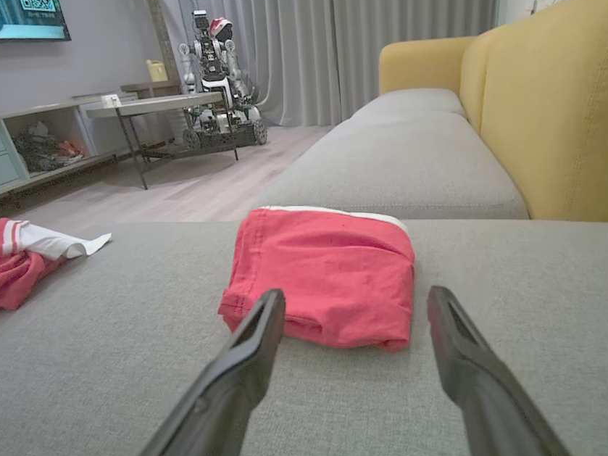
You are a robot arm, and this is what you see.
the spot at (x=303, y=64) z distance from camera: 3.83 m.
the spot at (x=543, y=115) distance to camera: 0.63 m.
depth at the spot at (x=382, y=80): 2.84 m.
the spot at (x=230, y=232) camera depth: 0.52 m.
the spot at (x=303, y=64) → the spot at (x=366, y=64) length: 0.65 m.
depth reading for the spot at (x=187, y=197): 2.07 m.
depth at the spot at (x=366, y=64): 3.63 m.
